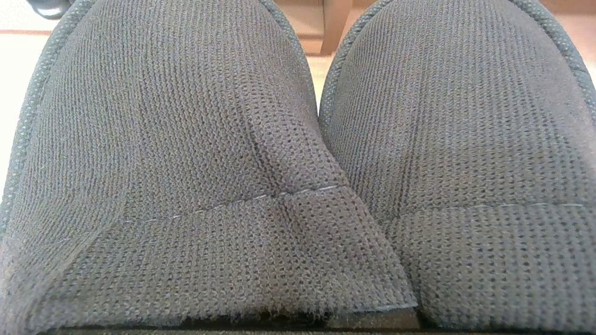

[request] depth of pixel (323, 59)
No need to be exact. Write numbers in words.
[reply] six hundred eighty-one millimetres
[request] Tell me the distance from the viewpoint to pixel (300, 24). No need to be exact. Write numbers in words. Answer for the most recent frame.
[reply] six hundred twenty-three millimetres
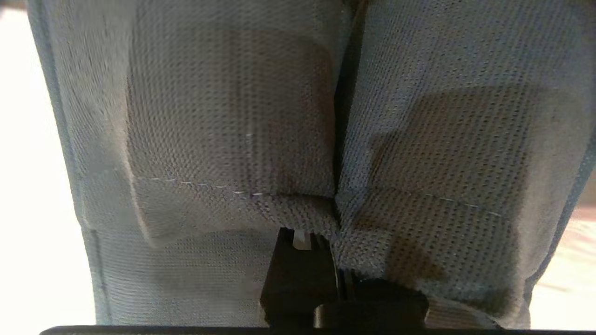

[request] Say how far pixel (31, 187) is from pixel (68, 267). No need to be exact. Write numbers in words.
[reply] ninety-two millimetres
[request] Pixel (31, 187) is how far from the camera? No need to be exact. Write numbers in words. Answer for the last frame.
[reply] three hundred four millimetres
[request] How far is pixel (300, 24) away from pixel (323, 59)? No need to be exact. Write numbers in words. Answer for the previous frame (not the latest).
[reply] ninety-five millimetres
